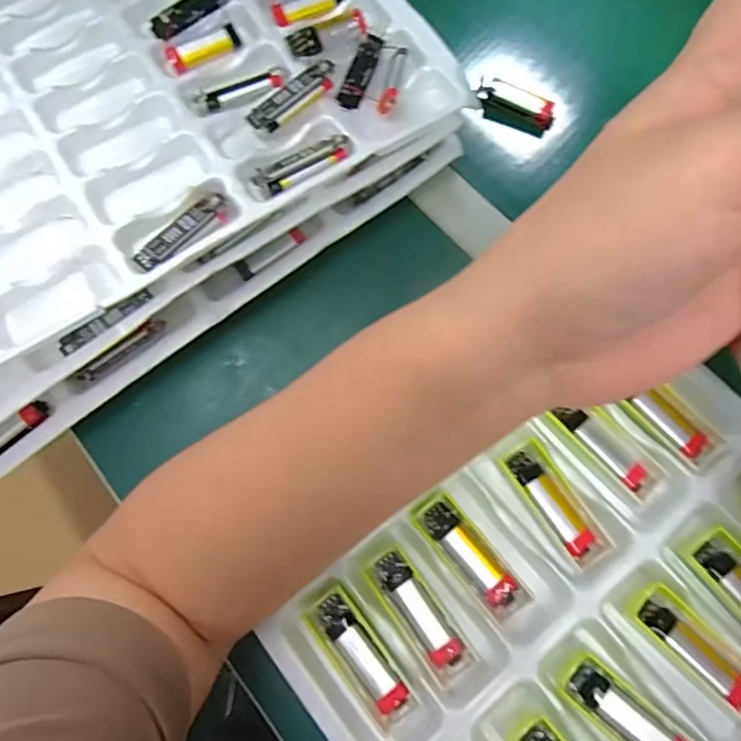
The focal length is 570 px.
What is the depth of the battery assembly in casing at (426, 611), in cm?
33.7
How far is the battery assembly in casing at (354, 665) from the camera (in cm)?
33.6
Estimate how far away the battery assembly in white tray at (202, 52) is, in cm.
42.3
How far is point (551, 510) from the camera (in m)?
0.342
